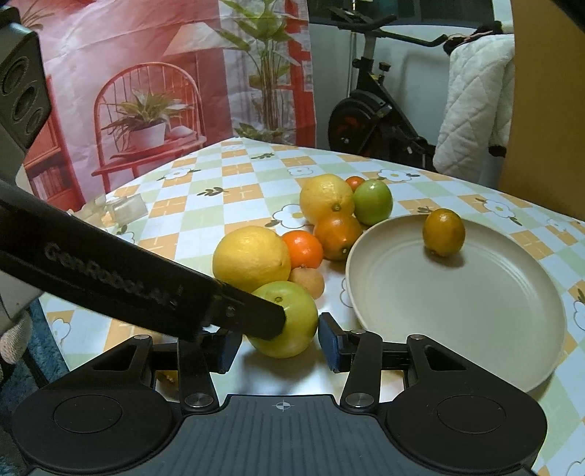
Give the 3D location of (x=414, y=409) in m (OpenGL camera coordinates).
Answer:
(0.030, -0.034, -0.049)

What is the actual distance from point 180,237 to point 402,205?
0.275m

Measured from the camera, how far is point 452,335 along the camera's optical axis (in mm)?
159

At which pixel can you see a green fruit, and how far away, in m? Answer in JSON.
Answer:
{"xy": [296, 322], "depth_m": 0.137}

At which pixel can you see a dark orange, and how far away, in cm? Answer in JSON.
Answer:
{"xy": [443, 231], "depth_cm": 20.5}

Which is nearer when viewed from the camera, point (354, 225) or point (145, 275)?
point (145, 275)

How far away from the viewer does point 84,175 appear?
2.596 feet

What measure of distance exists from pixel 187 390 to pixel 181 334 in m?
0.017

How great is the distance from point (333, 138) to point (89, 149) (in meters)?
1.203

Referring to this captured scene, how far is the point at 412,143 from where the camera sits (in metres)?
0.792

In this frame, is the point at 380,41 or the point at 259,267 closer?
the point at 259,267

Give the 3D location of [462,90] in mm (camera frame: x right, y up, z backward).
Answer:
(509, 467, -535)

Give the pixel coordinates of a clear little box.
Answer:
(126, 211)

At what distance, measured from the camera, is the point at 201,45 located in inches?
29.22

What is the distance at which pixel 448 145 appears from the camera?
25.17 inches

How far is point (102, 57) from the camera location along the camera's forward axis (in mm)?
593

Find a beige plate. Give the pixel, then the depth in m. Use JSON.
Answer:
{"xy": [457, 311], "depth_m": 0.175}

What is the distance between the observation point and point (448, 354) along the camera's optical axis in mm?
72

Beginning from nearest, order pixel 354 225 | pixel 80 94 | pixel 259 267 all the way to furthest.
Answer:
pixel 259 267
pixel 354 225
pixel 80 94

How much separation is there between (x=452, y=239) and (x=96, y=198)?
48.8cm

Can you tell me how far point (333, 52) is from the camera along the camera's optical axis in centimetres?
125.3
